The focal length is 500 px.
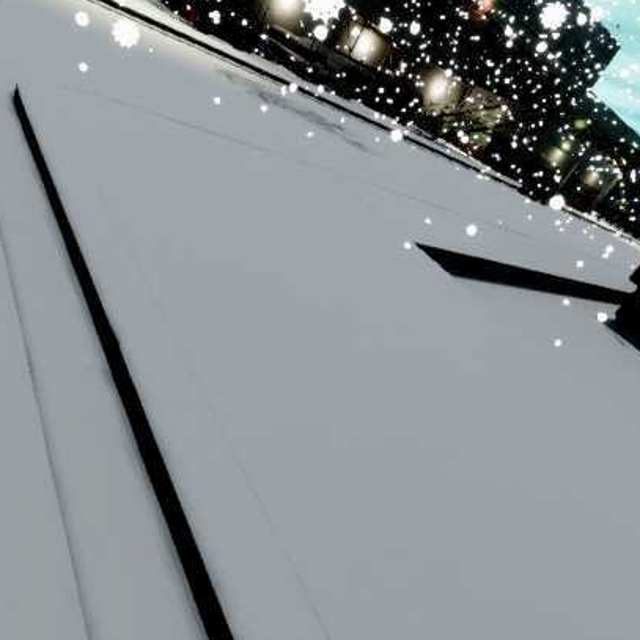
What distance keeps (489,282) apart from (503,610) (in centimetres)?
836

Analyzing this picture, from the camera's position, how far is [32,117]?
479 cm

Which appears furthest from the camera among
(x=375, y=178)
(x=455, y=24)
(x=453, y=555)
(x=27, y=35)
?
(x=455, y=24)

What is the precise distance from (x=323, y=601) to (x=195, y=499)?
2.26 feet

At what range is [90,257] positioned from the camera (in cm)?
335

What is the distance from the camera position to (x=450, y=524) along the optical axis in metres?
2.99

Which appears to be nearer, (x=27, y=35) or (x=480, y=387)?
(x=480, y=387)

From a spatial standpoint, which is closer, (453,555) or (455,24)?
(453,555)

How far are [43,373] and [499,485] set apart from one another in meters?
2.96

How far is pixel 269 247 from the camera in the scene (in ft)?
16.4

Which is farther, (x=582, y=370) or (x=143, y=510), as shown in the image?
(x=582, y=370)

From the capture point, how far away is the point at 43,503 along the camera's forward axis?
87.7 inches

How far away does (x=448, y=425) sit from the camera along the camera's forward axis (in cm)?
389

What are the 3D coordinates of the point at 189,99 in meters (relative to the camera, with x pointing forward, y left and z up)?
(10.07, 2.71, 4.59)

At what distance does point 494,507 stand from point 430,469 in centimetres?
47

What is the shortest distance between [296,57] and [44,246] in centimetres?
2727

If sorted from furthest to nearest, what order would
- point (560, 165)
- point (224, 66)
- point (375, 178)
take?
1. point (560, 165)
2. point (224, 66)
3. point (375, 178)

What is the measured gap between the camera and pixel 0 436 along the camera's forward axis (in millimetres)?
2366

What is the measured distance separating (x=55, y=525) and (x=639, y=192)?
311 ft

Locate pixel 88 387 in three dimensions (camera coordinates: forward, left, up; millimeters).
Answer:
(2748, 1262, -360)

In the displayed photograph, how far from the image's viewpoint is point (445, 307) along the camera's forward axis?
20.1 ft

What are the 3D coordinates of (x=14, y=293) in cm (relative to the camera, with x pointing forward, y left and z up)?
(309, 190, 18)

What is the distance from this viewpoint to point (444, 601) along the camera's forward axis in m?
2.52
